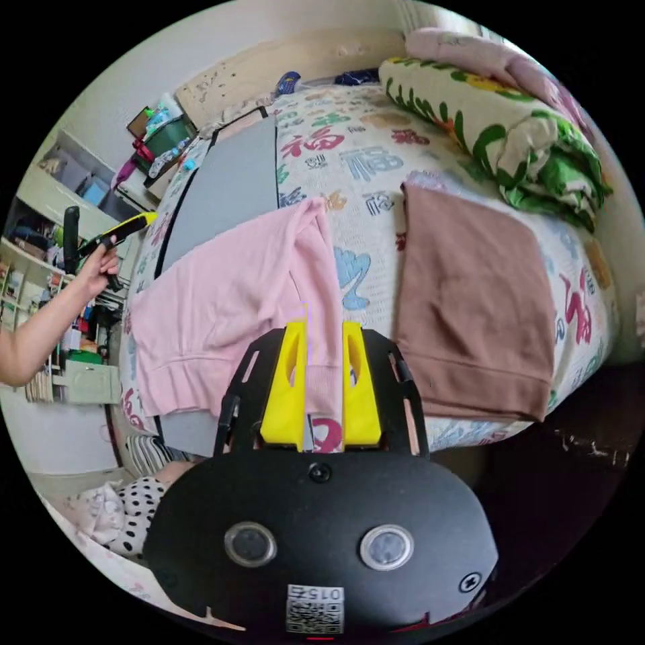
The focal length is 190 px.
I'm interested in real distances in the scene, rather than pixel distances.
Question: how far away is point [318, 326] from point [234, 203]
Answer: 56.7 cm.

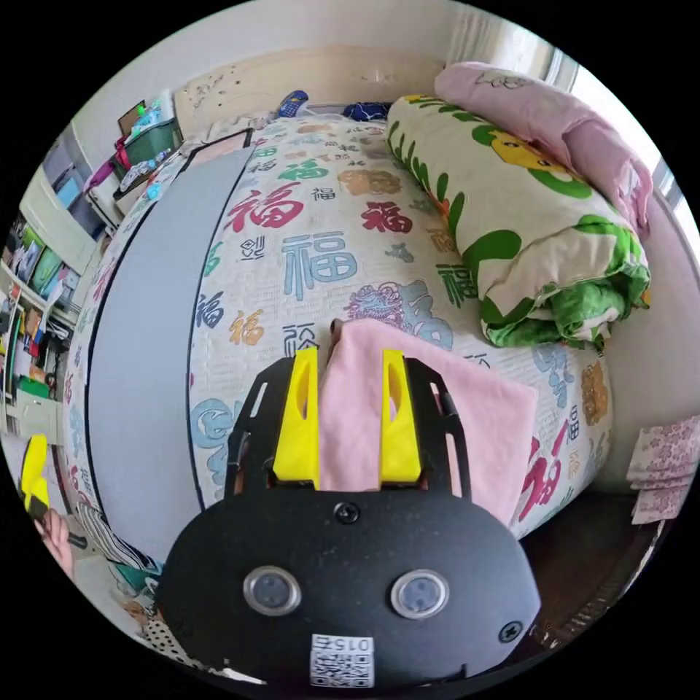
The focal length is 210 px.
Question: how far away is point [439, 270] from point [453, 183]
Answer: 23.3 cm.

